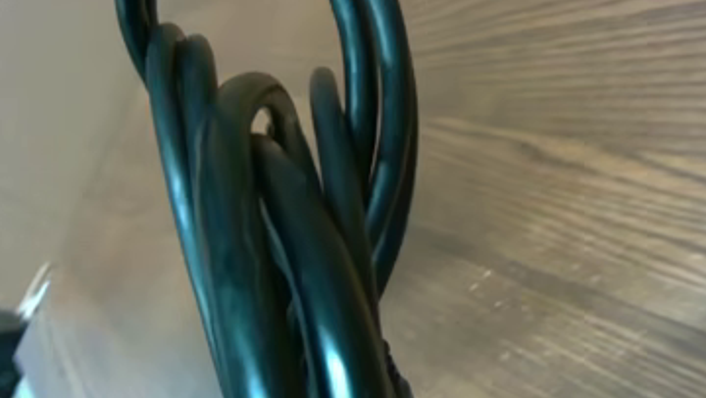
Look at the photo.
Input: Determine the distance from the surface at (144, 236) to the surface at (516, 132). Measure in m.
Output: approx. 0.477 m
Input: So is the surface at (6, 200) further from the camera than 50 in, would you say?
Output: no
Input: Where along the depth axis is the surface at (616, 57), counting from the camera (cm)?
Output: approx. 34.1 cm
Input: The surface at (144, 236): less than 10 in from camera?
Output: no
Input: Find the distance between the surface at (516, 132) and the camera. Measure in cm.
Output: approx. 37.3 cm
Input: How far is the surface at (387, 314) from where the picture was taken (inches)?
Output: approx. 15.5 in
